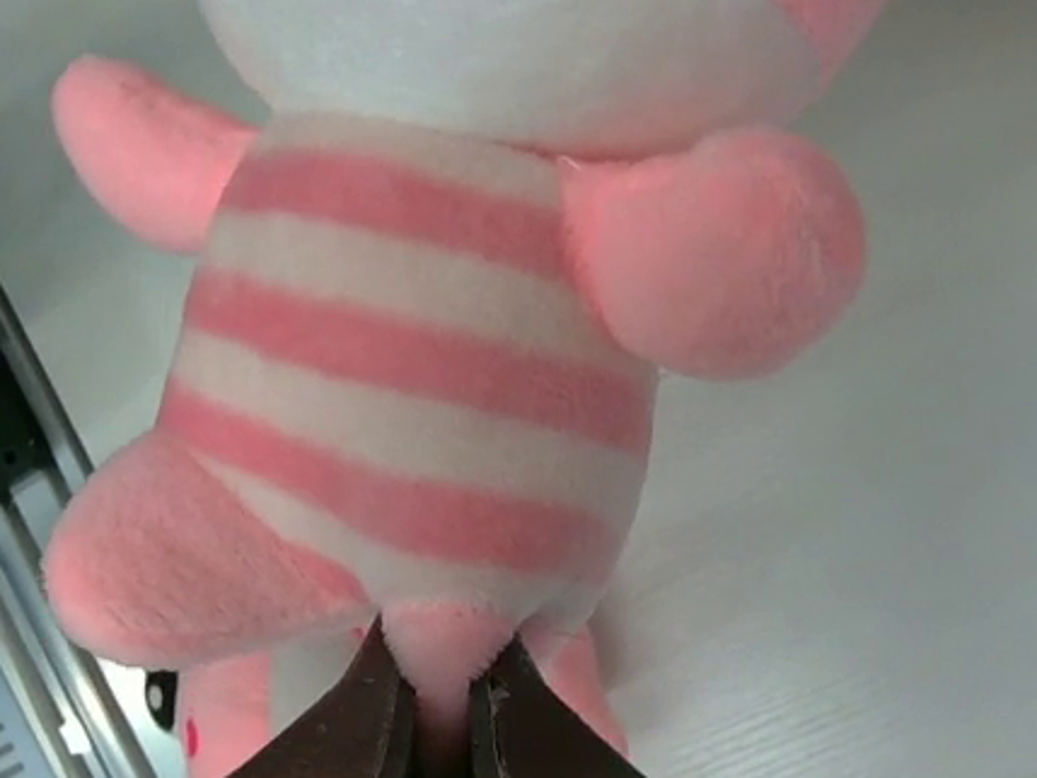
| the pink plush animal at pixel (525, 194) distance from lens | 0.13 meters |
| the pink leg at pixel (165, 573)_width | 0.03 meters |
